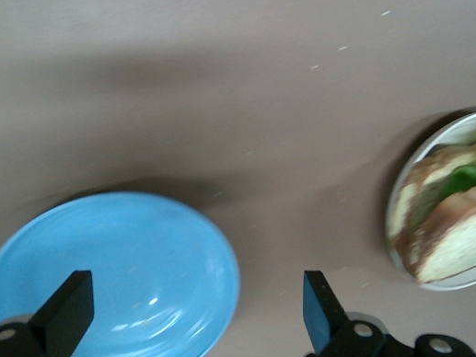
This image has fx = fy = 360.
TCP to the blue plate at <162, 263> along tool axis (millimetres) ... 142
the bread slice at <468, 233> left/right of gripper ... right
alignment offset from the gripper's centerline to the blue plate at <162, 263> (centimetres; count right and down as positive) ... [-4, 6]
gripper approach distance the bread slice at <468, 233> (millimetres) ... 110
